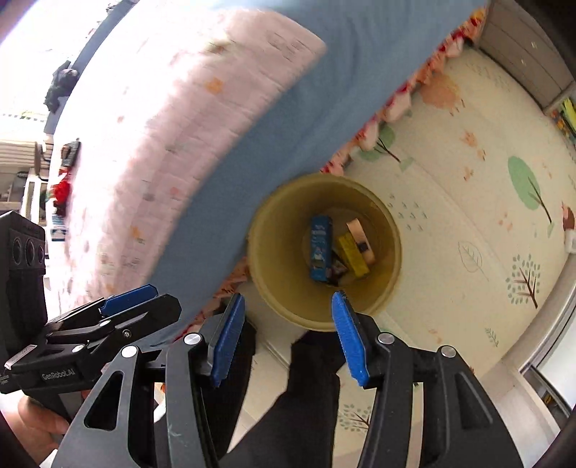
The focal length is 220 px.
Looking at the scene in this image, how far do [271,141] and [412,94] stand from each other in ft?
2.013

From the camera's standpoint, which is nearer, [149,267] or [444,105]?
[149,267]

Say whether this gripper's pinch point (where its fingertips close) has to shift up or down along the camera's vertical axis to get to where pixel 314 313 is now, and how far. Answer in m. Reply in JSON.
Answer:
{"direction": "down", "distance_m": 0.110}

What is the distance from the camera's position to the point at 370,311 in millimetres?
355

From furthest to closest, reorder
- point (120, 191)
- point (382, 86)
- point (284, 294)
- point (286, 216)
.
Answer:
1. point (286, 216)
2. point (284, 294)
3. point (382, 86)
4. point (120, 191)

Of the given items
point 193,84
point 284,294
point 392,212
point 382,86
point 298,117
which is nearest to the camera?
point 193,84

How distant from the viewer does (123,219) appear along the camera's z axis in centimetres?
21.8

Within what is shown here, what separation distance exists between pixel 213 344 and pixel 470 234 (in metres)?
0.698

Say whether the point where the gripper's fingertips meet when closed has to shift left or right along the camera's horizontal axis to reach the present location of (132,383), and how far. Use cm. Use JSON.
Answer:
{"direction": "left", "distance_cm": 5.1}

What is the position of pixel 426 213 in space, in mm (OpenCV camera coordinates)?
(396, -83, 535)

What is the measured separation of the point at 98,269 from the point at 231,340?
31.9cm

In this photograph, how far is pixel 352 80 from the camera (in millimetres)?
245

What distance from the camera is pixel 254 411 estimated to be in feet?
2.522

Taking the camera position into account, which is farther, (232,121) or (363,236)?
(363,236)

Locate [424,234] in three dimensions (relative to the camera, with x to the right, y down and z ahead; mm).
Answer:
(392, -23, 539)

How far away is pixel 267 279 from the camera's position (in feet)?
1.449

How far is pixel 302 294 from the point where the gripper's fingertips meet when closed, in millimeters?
393

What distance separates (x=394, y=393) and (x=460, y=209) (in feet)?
2.170

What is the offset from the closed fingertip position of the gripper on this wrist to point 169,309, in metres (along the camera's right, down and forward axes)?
(-0.073, 0.005, -0.012)

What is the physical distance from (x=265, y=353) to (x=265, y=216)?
558mm

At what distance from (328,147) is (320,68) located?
0.177 meters

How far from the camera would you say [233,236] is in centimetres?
39.6

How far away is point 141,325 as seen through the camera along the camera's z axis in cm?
9.8

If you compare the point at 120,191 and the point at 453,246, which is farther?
the point at 453,246

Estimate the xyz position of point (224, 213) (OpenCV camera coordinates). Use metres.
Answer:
(-0.092, -0.043, 0.315)

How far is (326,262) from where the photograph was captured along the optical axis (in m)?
0.604

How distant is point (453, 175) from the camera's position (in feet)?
1.618
